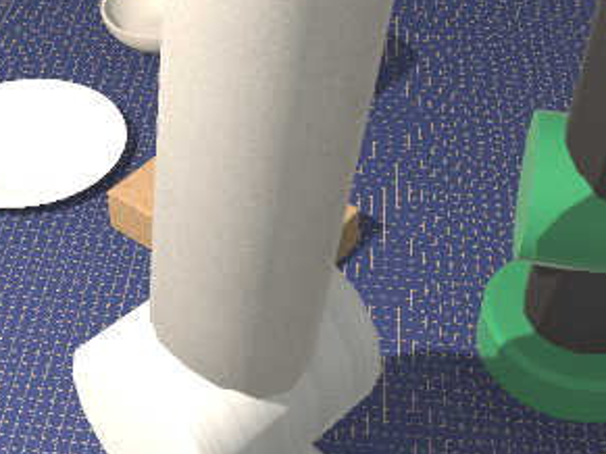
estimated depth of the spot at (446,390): 66.0 cm.
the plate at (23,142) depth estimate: 79.9 cm.
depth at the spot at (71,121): 81.6 cm.
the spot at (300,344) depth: 42.6 cm.
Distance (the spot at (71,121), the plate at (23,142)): 4.0 cm.
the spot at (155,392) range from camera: 42.3 cm.
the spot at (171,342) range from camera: 42.7 cm.
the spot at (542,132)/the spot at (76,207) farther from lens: The spot at (76,207).
